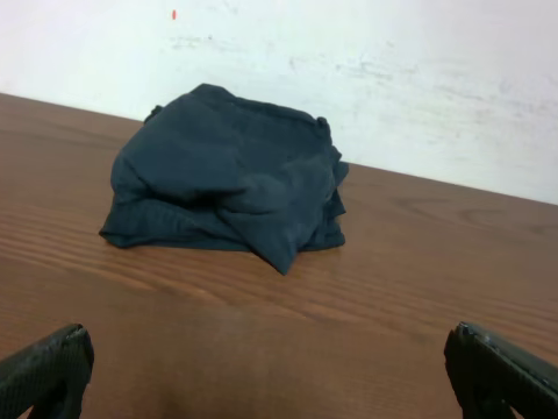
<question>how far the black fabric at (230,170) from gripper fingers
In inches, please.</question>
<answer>10.4</answer>
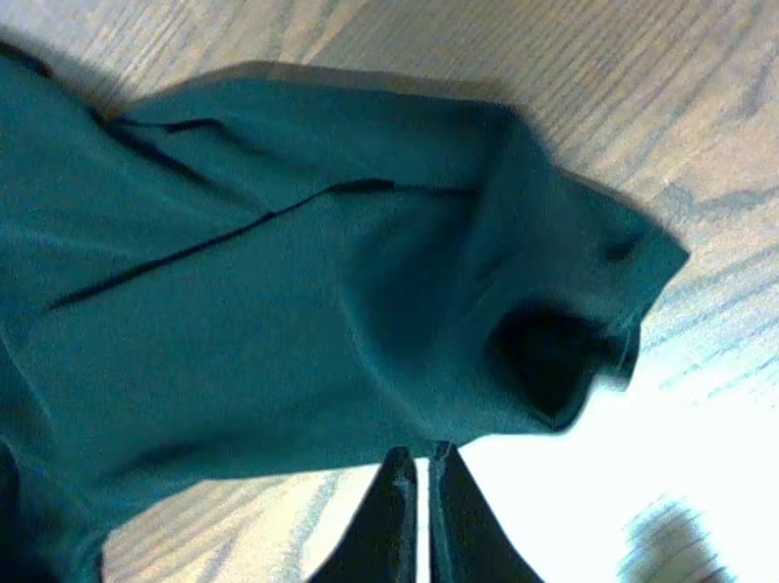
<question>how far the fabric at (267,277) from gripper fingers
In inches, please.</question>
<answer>9.2</answer>
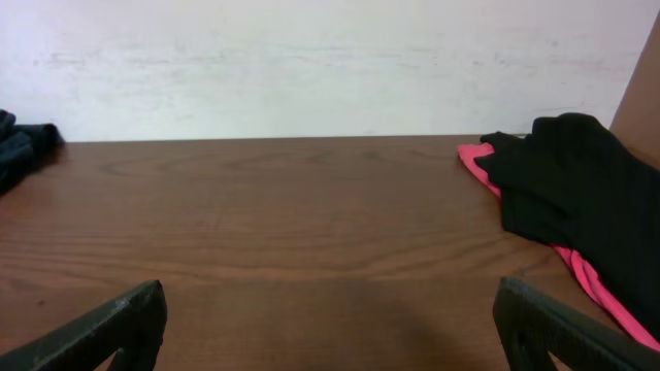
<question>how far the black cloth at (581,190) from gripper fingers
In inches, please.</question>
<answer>16.4</answer>
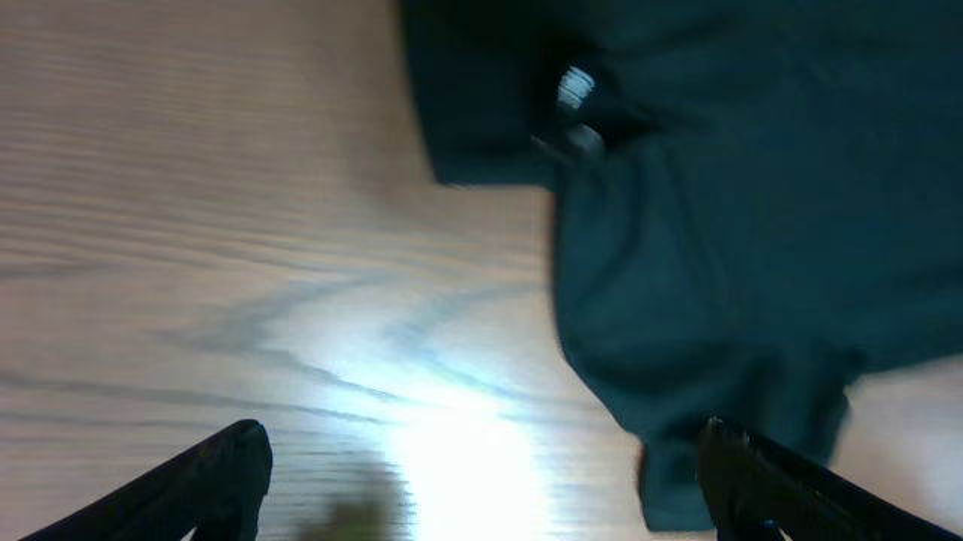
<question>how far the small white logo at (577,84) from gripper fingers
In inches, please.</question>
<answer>9.4</answer>
